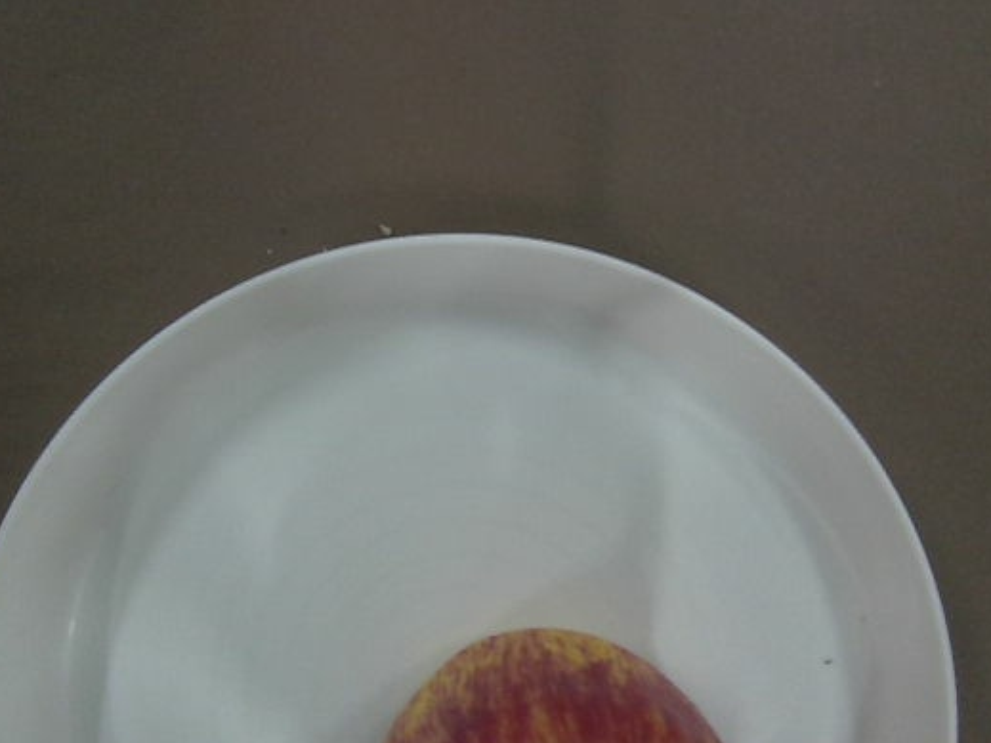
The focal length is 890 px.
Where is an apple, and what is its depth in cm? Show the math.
Location: (541, 726)
Opposite edges: (394, 725), (707, 725)
Span in pixels = 707 - 394 = 313 px
True span ≈ 5.4 cm
Depth = focal length * true span / span in pixels = 890 * 5.4 / 313 = 15.4 cm
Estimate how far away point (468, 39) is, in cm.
18.7
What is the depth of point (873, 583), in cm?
17.7
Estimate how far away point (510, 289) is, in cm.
17.5
